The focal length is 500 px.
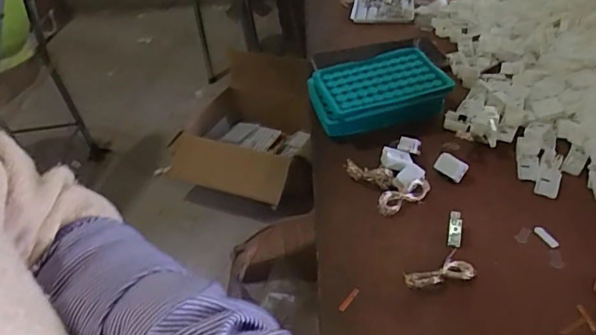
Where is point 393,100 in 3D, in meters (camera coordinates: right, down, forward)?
(0.101, -0.071, 0.524)

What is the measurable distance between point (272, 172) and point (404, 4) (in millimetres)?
727

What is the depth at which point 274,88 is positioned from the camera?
1.588m

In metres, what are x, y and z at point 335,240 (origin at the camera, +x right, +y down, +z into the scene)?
(0.032, 0.062, 0.425)

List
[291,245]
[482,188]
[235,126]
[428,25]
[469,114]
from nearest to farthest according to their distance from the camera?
[482,188] < [469,114] < [428,25] < [291,245] < [235,126]

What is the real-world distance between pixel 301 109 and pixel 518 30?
3.027 feet

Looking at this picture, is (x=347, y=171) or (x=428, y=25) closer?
(x=347, y=171)

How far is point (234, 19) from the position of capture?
211.6 centimetres

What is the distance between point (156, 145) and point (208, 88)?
1.138 feet

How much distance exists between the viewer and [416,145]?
485 millimetres

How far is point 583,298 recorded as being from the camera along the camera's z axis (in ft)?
1.169

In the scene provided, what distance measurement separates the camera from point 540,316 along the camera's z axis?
351 millimetres

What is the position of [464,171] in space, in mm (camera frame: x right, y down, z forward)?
(158, 4, 465)

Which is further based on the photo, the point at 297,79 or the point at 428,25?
the point at 297,79

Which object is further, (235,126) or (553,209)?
(235,126)

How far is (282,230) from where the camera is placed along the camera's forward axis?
3.544ft

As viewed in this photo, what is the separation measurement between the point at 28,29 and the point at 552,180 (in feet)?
5.180

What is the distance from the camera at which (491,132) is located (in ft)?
1.612

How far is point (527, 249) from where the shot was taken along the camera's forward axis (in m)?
0.403

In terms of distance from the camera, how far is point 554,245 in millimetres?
400

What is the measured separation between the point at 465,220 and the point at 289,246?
0.688 meters

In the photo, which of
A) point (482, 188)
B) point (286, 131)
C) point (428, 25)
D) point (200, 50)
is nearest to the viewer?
point (482, 188)

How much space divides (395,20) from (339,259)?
49.0 centimetres
